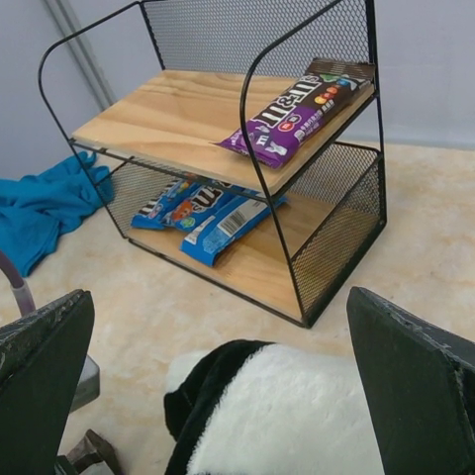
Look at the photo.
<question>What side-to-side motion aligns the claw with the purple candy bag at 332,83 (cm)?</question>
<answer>8.5 cm to the right</answer>
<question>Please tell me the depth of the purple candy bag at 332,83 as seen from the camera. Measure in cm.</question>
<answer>34.4 cm</answer>
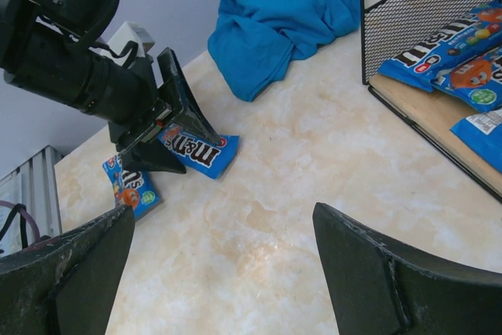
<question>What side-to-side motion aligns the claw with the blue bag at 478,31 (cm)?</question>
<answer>23.6 cm to the right</answer>
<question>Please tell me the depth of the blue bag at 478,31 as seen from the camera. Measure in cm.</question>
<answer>27.9 cm</answer>
